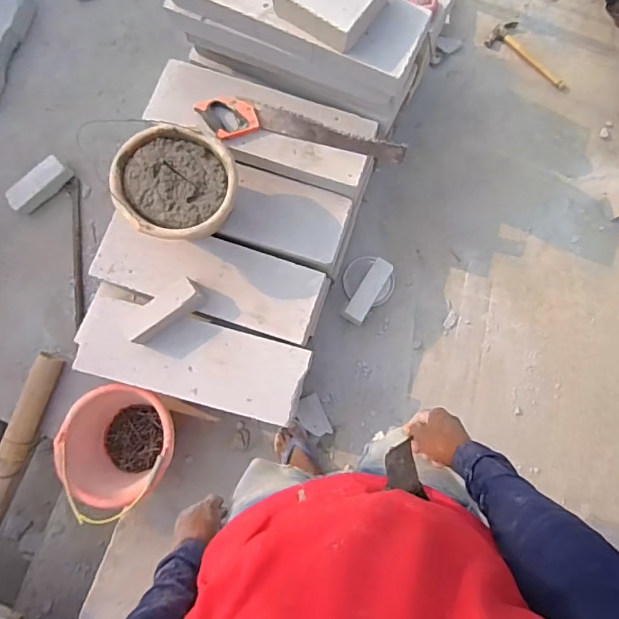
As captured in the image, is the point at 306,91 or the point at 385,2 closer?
the point at 385,2

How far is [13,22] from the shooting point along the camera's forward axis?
1592 millimetres

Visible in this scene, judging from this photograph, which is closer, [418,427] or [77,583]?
[418,427]

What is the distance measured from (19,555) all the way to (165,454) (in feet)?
3.20

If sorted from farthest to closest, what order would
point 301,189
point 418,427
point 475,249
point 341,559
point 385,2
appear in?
1. point 475,249
2. point 301,189
3. point 385,2
4. point 418,427
5. point 341,559

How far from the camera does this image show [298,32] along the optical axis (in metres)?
1.07

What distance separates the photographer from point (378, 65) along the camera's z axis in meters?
1.06

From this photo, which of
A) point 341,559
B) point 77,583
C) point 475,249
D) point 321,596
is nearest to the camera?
point 321,596

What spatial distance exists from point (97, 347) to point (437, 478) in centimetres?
91.9

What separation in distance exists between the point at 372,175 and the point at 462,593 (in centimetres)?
131.2

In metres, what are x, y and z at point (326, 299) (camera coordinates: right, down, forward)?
(0.054, -0.034, 1.483)

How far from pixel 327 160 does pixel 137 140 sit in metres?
0.46

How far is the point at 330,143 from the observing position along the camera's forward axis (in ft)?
4.09

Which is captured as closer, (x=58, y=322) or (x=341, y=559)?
(x=341, y=559)

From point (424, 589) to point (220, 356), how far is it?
0.99m

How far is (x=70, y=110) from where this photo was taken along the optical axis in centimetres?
158.3

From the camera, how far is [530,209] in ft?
4.85

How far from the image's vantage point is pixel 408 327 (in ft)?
4.83

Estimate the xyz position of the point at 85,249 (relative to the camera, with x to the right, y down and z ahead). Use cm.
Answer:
(-66.9, -18.7, 154.3)

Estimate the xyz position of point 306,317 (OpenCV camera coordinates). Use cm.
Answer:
(-0.5, 1.5, 128.2)

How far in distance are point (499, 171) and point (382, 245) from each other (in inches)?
17.28

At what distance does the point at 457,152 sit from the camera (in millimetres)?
1499

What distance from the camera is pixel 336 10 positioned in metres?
0.98
